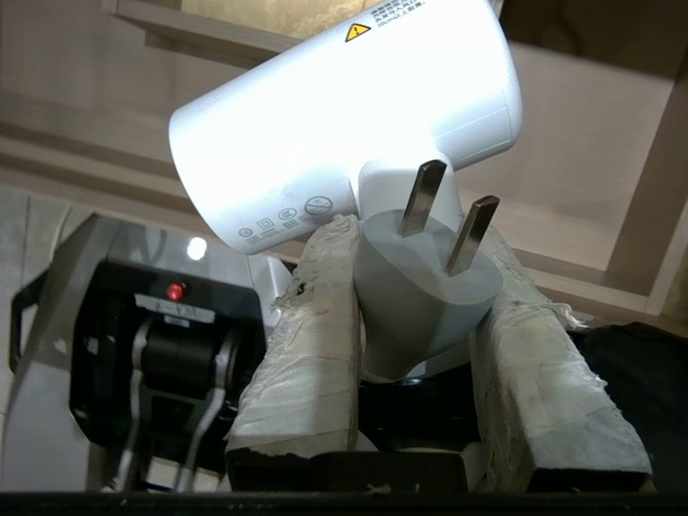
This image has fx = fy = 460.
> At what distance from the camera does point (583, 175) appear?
Roughly 61.0 cm.
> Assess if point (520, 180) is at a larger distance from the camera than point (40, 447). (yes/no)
No.
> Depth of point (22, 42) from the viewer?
Roughly 63.1 cm.
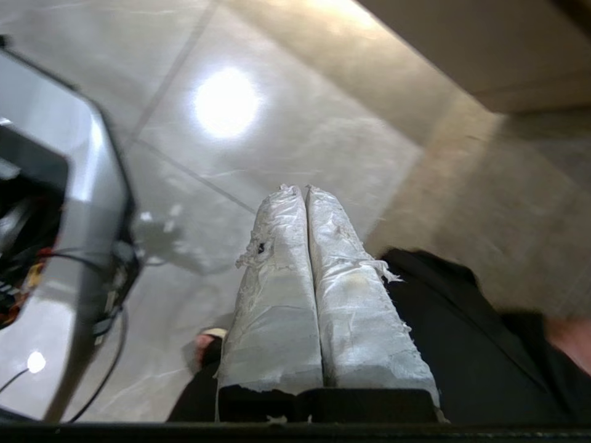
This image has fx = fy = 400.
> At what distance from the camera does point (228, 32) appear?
Roughly 82.0 cm.
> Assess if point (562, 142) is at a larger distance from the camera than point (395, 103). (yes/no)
No.
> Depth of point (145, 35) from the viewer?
Roughly 78.1 cm.
